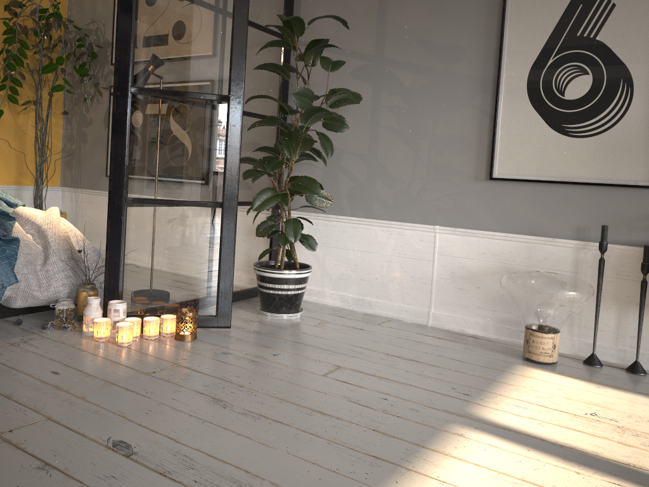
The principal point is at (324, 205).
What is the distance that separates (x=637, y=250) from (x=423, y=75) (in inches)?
59.6

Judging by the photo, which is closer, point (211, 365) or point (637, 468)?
point (637, 468)

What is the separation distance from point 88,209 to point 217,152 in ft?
9.25

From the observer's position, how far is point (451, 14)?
10.8 feet

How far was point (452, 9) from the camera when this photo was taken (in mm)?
3287

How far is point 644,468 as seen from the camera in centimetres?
173

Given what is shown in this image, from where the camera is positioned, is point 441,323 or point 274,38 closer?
point 441,323

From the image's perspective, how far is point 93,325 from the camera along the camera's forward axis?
8.63 feet

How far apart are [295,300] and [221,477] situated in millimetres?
1791

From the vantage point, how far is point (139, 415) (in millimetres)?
1875

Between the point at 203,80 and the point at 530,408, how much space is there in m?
2.13

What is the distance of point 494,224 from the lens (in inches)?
124

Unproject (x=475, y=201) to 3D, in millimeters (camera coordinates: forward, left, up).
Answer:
(3218, -864, 22)

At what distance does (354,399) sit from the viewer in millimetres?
2141

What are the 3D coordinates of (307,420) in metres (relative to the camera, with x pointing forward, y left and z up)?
(1.92, 0.06, -0.74)

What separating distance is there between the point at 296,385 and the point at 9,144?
380cm

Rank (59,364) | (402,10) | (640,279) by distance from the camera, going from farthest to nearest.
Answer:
(402,10), (640,279), (59,364)

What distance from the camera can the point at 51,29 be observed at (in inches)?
197

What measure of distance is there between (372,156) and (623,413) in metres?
1.99

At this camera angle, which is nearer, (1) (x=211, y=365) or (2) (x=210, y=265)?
(1) (x=211, y=365)

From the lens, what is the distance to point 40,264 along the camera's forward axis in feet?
9.75

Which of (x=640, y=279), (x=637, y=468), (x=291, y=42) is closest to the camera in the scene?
(x=637, y=468)

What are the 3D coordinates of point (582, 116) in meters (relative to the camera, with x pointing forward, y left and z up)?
(2.89, -1.33, 0.46)
